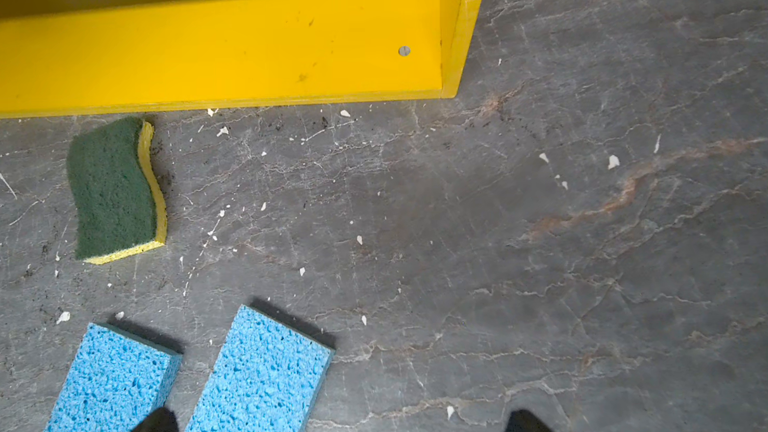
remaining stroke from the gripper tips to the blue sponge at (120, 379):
11.9 cm.
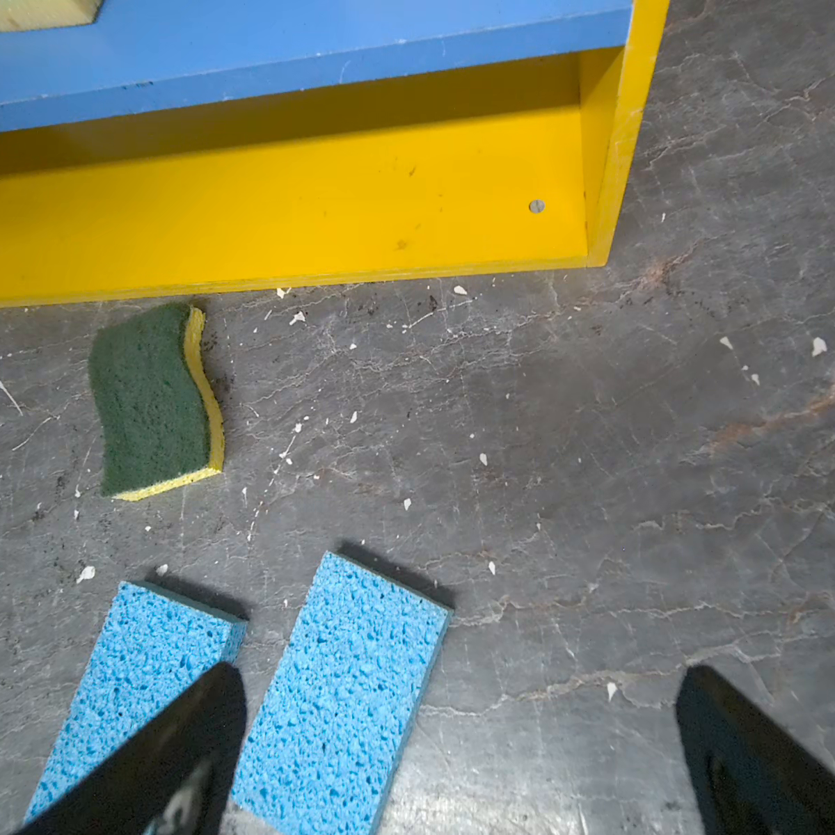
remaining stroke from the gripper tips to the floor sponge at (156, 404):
19.7 cm.
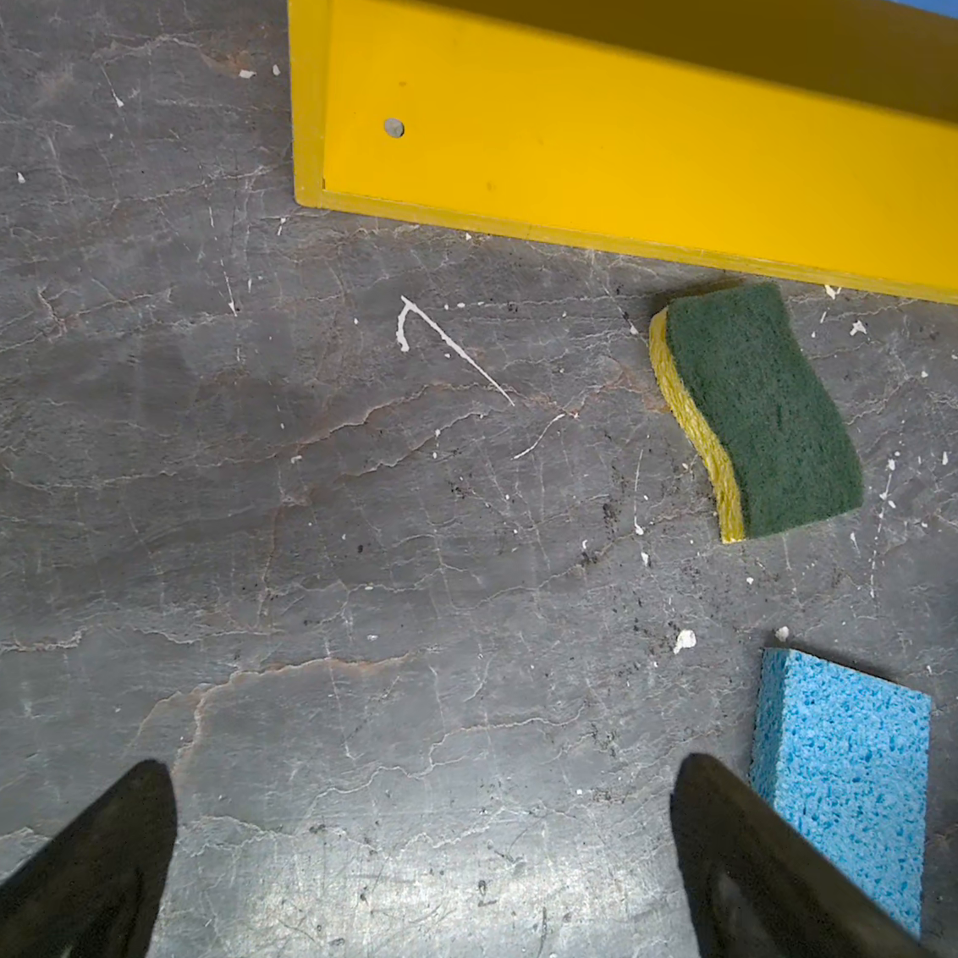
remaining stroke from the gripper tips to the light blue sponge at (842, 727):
11.4 cm.
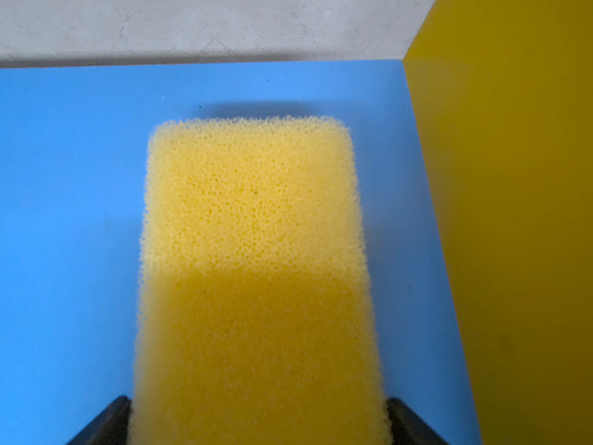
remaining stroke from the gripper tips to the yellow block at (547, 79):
2.3 cm.
